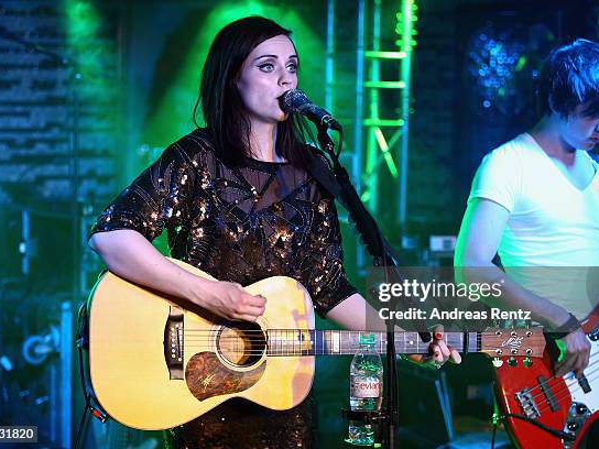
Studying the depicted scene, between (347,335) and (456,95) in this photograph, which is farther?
(456,95)

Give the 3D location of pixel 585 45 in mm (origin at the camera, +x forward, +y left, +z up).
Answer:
(3845, -1284, 804)

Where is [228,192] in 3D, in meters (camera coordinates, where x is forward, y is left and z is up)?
(2.76, 0.23, 0.10)

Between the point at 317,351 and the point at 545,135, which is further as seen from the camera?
the point at 545,135

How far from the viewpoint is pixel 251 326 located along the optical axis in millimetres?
2732

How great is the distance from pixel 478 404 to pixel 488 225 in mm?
1893

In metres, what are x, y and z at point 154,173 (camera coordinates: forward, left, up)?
(2.68, 0.45, 0.16)

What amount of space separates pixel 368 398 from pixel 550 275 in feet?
3.58

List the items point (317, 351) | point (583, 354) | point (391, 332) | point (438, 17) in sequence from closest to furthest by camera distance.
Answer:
point (391, 332) < point (317, 351) < point (583, 354) < point (438, 17)

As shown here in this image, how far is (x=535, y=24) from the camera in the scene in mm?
5260

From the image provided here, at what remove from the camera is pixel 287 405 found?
8.72 feet

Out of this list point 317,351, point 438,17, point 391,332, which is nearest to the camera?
point 391,332

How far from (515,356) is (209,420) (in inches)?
40.0

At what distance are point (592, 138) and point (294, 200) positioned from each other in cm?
159

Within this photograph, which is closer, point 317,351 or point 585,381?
point 317,351

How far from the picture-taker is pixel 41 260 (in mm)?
5014

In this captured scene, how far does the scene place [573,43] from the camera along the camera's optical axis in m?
3.91

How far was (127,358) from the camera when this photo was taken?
2630 millimetres

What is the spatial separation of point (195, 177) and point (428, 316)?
104 cm

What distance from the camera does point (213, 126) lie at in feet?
9.24

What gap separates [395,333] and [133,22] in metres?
3.66

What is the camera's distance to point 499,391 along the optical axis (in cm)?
337

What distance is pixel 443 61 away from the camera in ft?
18.2
